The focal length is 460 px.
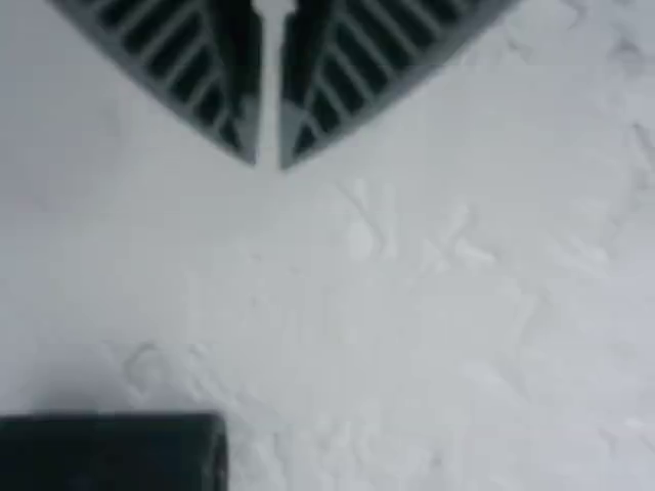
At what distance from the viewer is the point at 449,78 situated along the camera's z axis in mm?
174

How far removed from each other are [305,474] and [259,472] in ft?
0.05

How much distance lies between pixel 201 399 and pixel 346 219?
0.08 meters

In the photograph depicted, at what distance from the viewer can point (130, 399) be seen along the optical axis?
15.4 centimetres

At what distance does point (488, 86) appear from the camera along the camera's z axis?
17.3 cm

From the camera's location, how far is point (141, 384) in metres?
0.15

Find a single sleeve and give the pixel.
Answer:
(114,450)

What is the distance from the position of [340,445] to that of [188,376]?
2.14 inches

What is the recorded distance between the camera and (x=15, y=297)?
16.1cm

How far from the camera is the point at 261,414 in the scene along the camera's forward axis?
0.15 m

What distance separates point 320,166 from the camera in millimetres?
168

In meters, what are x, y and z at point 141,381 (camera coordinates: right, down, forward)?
(-0.060, 0.047, 0.155)

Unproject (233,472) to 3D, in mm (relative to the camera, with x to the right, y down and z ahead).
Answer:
(-28, 74, 149)

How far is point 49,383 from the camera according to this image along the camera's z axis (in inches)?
6.11

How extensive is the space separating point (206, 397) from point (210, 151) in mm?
86
